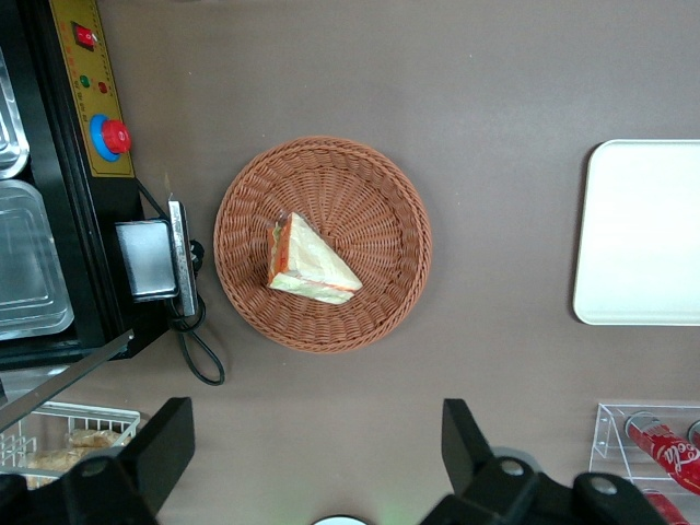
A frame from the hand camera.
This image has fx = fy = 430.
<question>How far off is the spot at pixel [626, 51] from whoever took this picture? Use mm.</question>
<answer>558 mm</answer>
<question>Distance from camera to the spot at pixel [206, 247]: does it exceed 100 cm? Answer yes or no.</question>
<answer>no</answer>
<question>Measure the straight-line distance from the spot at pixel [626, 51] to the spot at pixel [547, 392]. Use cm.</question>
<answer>49.3 cm</answer>
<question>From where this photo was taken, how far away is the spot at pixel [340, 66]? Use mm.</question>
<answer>571 mm</answer>
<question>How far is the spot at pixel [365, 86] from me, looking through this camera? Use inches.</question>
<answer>22.7 in</answer>
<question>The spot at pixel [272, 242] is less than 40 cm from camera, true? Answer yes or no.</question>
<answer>no</answer>
